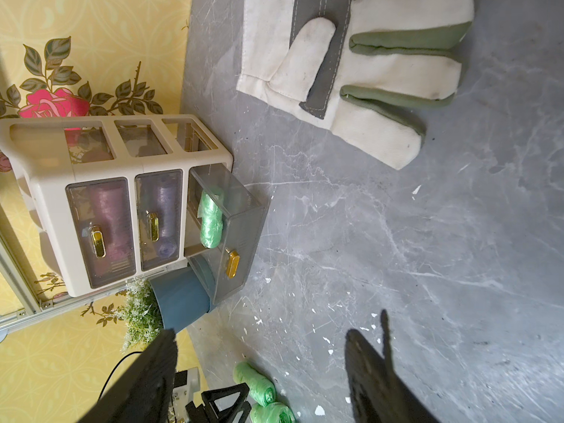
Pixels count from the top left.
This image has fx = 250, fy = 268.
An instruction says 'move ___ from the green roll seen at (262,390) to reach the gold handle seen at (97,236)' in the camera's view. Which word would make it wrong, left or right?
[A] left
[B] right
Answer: B
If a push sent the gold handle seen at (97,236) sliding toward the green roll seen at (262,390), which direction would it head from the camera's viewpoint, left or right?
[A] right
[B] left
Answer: A
